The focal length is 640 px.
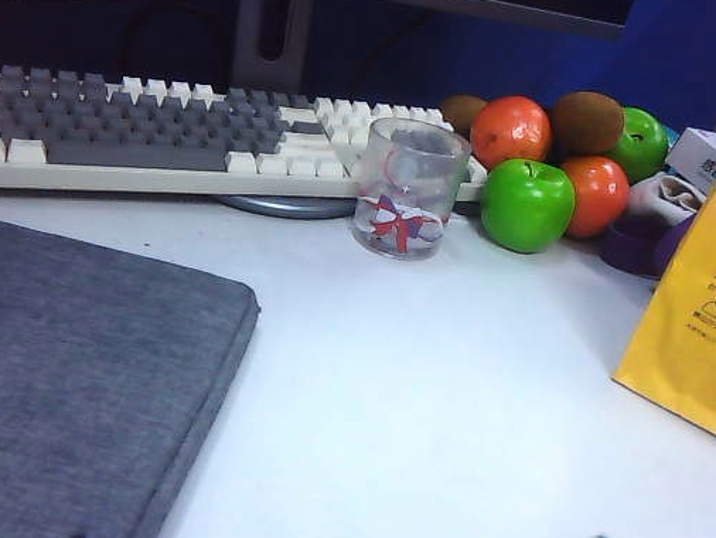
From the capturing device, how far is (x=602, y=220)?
57.5 cm

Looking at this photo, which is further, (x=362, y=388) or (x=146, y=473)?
(x=362, y=388)

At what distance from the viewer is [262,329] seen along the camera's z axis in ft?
1.28

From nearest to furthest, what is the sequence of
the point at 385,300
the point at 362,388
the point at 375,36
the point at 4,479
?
1. the point at 4,479
2. the point at 362,388
3. the point at 385,300
4. the point at 375,36

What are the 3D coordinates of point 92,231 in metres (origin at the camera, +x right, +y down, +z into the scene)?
(-0.178, -0.025, 0.449)

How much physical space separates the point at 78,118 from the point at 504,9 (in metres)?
0.35

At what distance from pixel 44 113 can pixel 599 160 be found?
45.8 centimetres

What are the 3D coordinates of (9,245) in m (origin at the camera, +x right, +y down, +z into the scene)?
(-0.192, -0.013, 0.371)

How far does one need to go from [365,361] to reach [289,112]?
0.29 meters

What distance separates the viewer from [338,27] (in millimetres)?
648

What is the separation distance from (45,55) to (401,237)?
1.170 feet

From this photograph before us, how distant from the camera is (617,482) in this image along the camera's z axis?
0.33 meters

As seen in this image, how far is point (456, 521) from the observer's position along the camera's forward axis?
292 mm

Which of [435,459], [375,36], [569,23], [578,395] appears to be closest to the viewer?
[435,459]

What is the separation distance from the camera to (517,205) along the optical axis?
533mm

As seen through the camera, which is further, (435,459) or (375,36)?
(375,36)

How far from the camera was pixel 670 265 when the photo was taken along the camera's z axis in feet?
1.24

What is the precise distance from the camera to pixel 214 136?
1.741ft

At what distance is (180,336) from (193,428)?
6.1cm

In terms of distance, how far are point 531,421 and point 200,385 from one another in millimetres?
186

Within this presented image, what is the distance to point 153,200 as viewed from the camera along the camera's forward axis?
1.654 feet

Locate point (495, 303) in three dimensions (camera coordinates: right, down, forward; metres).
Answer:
(0.103, 0.026, 0.472)

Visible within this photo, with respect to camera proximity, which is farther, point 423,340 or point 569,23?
point 569,23
